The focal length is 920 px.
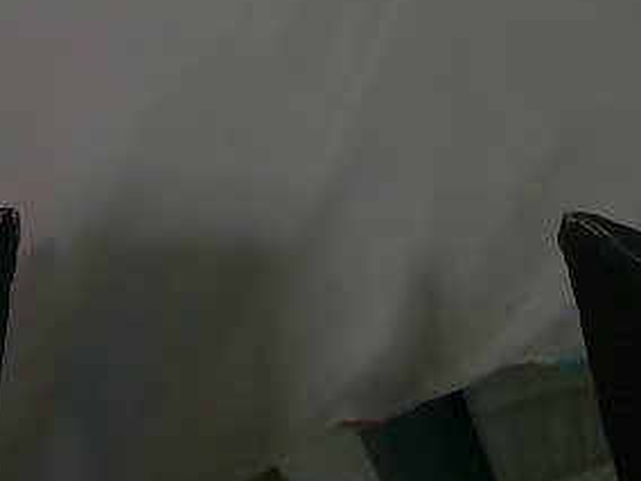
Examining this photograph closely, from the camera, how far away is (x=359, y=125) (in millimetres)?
175

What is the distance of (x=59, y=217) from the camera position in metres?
0.150

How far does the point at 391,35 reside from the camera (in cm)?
18.3

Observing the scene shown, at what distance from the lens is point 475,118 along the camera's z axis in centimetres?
18.5

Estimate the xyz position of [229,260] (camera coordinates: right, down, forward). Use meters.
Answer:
(-0.016, 0.003, 0.160)

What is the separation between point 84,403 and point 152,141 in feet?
0.148

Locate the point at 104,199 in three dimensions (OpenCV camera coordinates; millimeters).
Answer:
(-37, -7, 153)

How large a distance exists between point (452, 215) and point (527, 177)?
1.9cm

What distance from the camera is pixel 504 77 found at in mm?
191

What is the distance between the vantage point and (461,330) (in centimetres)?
17.7

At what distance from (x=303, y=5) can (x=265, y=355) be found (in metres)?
0.069

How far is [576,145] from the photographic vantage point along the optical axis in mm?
191

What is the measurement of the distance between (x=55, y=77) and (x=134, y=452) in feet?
0.216

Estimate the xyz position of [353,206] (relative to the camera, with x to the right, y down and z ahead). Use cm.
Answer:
(0.6, -0.6, 17.1)

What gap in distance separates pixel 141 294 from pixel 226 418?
0.085 feet

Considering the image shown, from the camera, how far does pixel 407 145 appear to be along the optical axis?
7.01 inches

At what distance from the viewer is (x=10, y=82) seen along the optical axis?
0.156m
